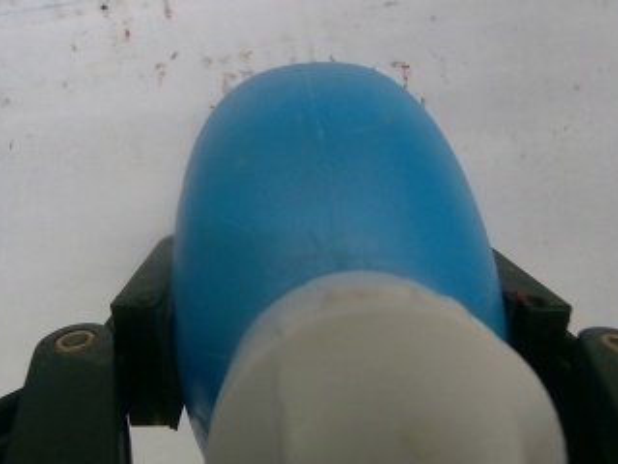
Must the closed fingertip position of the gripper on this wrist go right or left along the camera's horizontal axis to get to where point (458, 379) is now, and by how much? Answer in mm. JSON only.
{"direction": "right", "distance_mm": 19}

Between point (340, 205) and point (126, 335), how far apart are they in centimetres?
5.0

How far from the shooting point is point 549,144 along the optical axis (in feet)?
0.756

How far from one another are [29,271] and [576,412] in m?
0.241

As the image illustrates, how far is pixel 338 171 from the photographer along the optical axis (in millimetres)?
87

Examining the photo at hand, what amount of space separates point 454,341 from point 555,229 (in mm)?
207

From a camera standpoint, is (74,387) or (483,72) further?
(483,72)

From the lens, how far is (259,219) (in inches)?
3.29

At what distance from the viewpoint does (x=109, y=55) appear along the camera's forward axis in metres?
0.207

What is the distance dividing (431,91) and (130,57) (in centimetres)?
15.7

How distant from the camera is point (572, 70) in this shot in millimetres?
227

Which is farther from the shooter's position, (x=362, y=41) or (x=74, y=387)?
(x=362, y=41)

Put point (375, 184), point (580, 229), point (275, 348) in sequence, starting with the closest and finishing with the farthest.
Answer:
point (275, 348)
point (375, 184)
point (580, 229)

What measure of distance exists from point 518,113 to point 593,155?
0.047 meters

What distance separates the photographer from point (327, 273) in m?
0.079

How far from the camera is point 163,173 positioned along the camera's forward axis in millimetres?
215

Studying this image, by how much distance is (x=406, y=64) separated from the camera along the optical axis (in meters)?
0.220

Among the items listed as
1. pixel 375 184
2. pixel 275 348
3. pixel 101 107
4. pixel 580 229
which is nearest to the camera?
pixel 275 348

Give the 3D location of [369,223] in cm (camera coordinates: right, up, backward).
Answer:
(1.2, 0.2, -8.4)

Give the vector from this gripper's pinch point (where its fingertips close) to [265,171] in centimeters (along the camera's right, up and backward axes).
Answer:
(-1.1, 2.0, 2.5)

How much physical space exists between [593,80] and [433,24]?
0.089 m

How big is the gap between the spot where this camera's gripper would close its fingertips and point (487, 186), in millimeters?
152

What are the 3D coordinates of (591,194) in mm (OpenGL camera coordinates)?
(151, 20, -235)

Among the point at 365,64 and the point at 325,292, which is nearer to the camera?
the point at 325,292

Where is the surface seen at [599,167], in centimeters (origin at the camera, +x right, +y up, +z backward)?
(15.4, 3.5, -23.4)

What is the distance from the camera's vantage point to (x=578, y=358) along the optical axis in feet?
0.262

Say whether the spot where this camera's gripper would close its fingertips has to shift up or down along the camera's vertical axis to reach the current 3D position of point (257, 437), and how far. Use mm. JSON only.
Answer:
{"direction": "down", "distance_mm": 21}
